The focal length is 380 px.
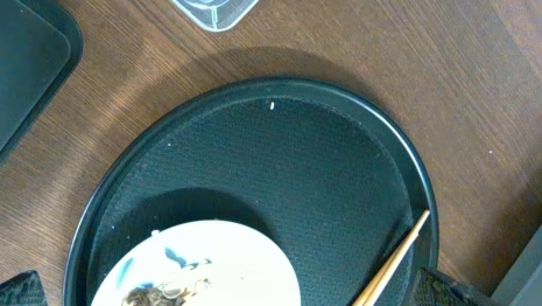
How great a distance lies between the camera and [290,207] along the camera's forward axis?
0.357 meters

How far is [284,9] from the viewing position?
1.090 feet

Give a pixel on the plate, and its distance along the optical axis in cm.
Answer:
(245, 280), 34.3 cm

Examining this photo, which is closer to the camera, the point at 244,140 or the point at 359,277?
the point at 244,140

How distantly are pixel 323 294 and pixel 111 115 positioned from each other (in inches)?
10.52

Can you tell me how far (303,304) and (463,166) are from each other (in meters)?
0.238

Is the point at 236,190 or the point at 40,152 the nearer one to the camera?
the point at 40,152

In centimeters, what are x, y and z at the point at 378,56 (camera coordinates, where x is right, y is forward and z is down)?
(10.3, 38.0, -9.3)

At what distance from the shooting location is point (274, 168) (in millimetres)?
344

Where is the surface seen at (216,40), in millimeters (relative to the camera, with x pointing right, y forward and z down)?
(-46, 310, -93)

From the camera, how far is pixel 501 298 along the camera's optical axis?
1.577 ft

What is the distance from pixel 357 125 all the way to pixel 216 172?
145 millimetres

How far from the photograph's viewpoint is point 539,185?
0.506 meters

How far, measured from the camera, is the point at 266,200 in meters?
0.345

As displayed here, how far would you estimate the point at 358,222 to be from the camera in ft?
1.284

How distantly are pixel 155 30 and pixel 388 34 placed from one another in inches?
8.86

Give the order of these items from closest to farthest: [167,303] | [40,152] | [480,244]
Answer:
[40,152] → [167,303] → [480,244]

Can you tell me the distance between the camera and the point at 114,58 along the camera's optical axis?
27.9 centimetres
